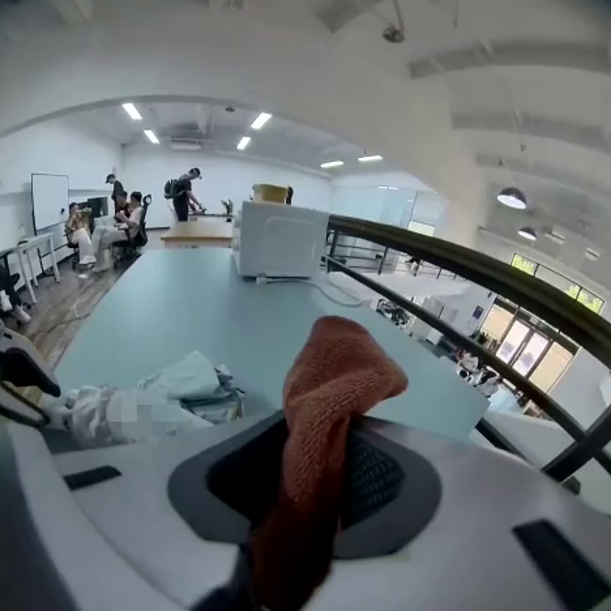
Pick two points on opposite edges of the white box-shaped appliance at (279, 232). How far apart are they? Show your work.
True size ≈ 22.8 cm
Edge pixels: (276, 275), (281, 205)
Size in pixels = √((281 - 276)² + (275 - 205)²) = 70 px
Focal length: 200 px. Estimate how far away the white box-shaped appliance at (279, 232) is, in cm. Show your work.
Distance from the camera = focal length × true size / size in pixels = 200 × 22.8 / 70 = 65.1 cm
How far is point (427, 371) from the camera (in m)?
0.391
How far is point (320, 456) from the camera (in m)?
0.078
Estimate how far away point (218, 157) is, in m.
4.147
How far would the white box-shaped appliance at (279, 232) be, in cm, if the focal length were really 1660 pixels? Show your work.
Distance from the camera = focal length × true size / size in pixels = 1660 × 22.8 / 70 = 540.7 cm
